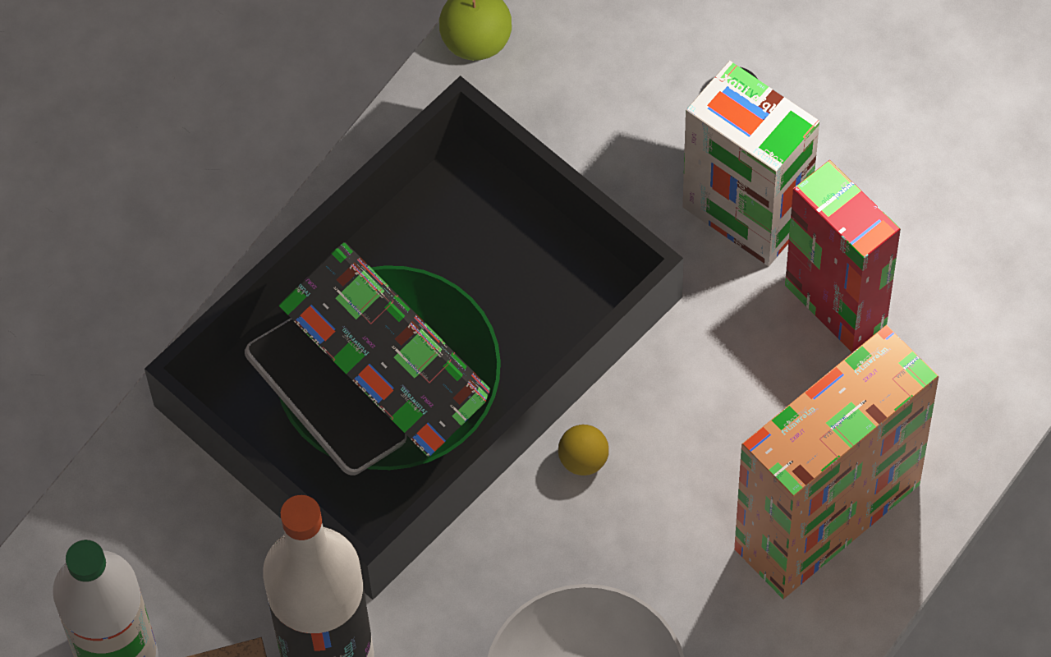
[request] Please report the distance between the lens and the phone near 324,398. Use m. Number only.
[reply] 3.19
[request] How far away does the spot at 507,173 sit from the point where this was shot, in m? Number only.
[reply] 3.35
[request] how far between the bottle near 102,604 and the box near 841,255
Use m. Number only.
[reply] 0.67
[request] Under 1 metre from the camera, the ball near 583,449? Return a boolean.
[reply] false
[request] The box near 841,255 or the spot at 1032,562: which one is farther away from the camera?
[reply] spot at 1032,562
[request] Is distance camera to the spot at 977,162 smaller than 5 metres? Return a boolean.
[reply] true
[request] What's the depth of the bottle near 102,604 in this frame, in m? Number only.
[reply] 3.01
[request] Tell me how far into the scene the spot at 805,467 sits, measured from the camera. Use m. Number only.
[reply] 2.99
